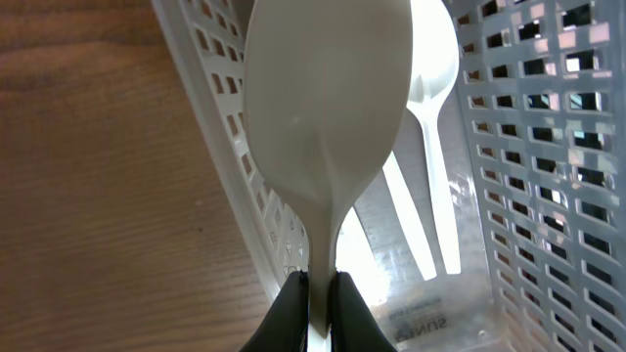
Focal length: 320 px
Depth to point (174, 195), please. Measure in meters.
0.184
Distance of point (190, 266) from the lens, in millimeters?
195
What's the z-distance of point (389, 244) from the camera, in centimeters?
19.8
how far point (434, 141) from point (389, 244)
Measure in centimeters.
6.9
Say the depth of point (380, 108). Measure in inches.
3.0
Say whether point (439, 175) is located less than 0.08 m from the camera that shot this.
No
